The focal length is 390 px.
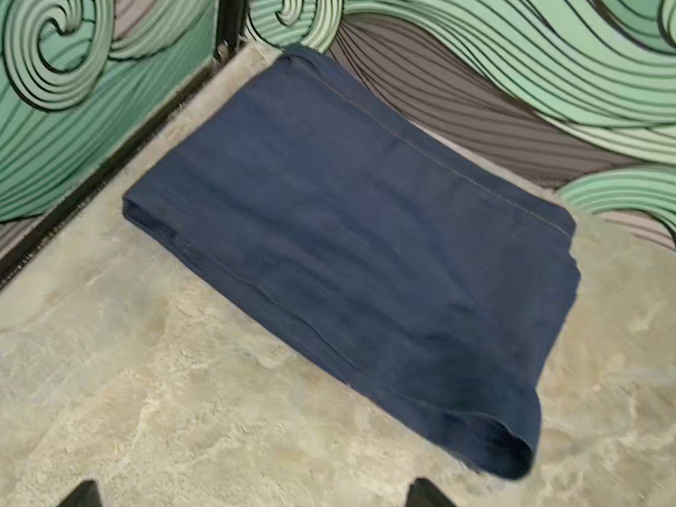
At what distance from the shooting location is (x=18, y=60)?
23.6cm

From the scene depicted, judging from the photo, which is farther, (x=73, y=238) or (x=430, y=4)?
(x=430, y=4)

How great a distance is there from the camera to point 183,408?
235 mm

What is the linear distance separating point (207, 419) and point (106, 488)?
0.224ft

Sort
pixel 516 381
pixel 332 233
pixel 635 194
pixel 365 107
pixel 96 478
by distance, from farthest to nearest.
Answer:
pixel 635 194, pixel 365 107, pixel 332 233, pixel 516 381, pixel 96 478

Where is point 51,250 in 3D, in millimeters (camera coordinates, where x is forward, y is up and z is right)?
(253, 2, -215)

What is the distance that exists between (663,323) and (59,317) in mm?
543

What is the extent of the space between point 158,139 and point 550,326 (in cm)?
36.8

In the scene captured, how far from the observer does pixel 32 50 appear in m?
0.244

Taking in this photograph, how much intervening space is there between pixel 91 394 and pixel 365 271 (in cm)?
22.1

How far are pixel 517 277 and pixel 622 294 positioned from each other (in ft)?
0.557

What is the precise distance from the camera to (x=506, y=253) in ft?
1.174

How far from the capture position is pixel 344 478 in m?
0.255

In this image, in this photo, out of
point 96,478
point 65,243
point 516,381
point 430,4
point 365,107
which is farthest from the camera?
point 430,4

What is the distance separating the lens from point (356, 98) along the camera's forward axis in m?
0.389

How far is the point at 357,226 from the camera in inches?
13.76

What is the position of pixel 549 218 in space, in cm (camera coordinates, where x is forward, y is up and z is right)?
(36.3, 2.6, 16.7)

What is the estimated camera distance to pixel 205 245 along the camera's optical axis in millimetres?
279

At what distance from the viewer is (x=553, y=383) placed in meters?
0.363

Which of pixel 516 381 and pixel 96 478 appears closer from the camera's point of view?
pixel 96 478

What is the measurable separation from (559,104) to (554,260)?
20.9cm

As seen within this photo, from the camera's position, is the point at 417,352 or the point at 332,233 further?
the point at 332,233

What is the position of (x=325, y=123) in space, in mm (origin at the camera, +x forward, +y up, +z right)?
(377, 114, -15)
